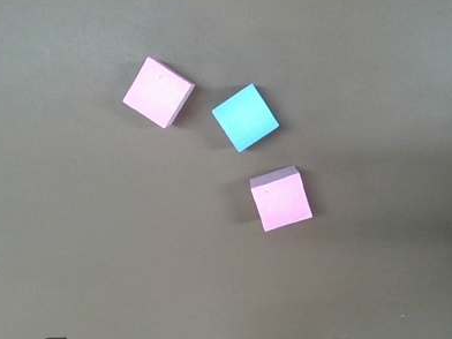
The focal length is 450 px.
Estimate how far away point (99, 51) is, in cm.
57.9
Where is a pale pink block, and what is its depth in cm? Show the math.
Location: (159, 91)
Edges: (135, 78), (182, 108)
Size in pixels = √((182 − 135)² + (108 − 78)²) = 56 px
True size ≈ 6.5 cm
Distance from the camera = focal length × true size / size in pixels = 450 × 6.5 / 56 = 52.2 cm
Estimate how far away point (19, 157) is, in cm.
61.5
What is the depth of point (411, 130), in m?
0.593
